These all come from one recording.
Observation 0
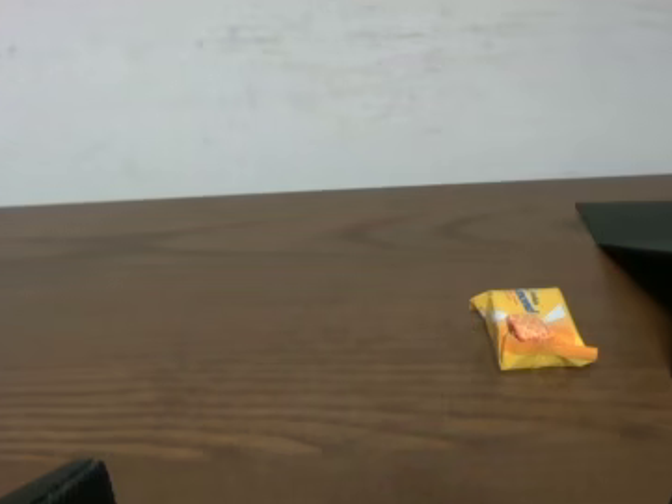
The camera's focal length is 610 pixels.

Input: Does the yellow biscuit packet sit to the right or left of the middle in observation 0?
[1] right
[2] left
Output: [1]
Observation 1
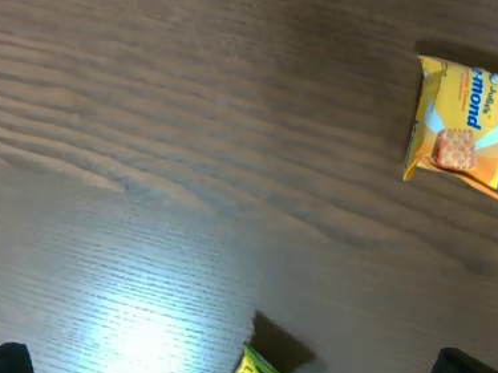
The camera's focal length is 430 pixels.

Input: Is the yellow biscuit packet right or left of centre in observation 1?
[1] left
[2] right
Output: [2]
